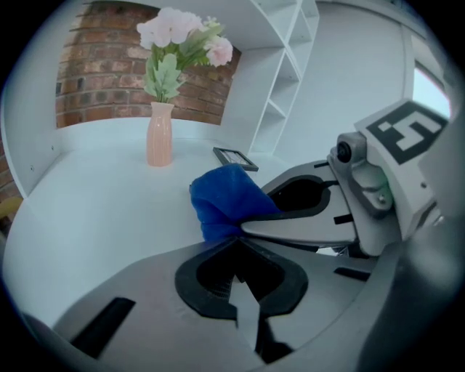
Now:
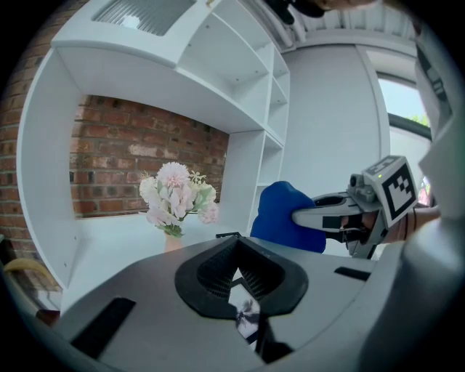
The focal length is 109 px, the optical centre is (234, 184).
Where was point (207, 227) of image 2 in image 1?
[205, 142]
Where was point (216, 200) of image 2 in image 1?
[216, 122]
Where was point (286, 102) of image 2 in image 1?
[311, 40]
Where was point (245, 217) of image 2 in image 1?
[248, 137]
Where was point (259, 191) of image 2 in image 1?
[266, 122]
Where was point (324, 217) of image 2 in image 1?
moved
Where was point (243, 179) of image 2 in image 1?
[253, 94]
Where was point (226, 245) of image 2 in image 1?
on the gripper
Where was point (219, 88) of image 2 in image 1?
out of view
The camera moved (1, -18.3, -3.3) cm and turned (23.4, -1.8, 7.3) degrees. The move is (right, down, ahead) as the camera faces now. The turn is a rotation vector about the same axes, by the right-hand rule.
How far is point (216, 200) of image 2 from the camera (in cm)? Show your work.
Match in image 1: (216, 122)
Lens distortion: too large to triangulate
Estimated depth ≈ 75.3 cm
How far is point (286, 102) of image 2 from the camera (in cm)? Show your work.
Match in image 1: (311, 40)
Lens distortion: too large to triangulate
Estimated depth ≈ 59.9 cm
